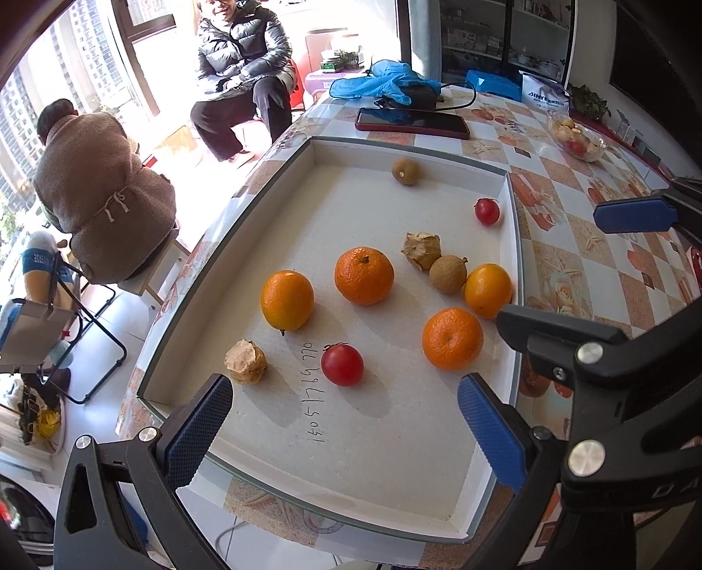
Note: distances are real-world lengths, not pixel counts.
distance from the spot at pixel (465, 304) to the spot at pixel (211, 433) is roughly 16.9 centimetres
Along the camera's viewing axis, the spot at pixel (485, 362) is 15.4 centimetres out.
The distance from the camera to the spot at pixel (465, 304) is 17.5 centimetres.
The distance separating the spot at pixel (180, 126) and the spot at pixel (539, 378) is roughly 186.8 centimetres.
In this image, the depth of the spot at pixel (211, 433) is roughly 8.0 centimetres.
